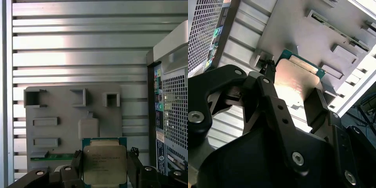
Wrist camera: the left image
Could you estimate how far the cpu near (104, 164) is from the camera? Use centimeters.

Estimated at 15.0 cm.

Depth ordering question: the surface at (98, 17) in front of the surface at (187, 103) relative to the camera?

No

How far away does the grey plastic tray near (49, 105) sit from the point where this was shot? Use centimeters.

Roughly 35.3 cm.

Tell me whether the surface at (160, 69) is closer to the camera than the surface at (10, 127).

Yes

